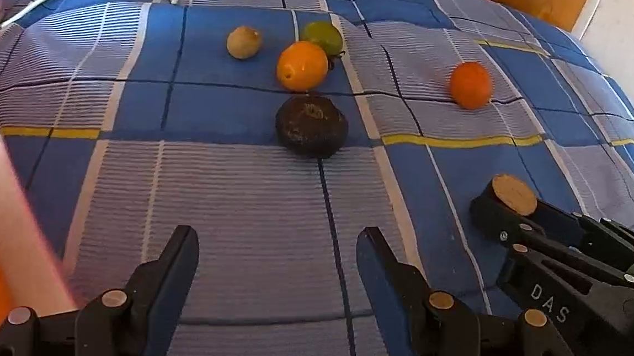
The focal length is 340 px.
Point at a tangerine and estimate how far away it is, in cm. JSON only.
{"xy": [469, 85], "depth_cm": 23.5}
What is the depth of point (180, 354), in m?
0.117
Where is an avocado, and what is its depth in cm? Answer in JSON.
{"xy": [311, 126], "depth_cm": 19.0}
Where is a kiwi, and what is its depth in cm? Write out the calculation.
Location: (244, 42)
Edges: (225, 43), (262, 43)
Apparent span = 262 - 225 = 37 px
Actual span ≈ 2.8 cm
Distance from the camera = focal length * actual span / apparent span = 340 * 2.8 / 37 = 25.7 cm
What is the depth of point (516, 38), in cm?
36.2
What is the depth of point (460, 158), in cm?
21.1
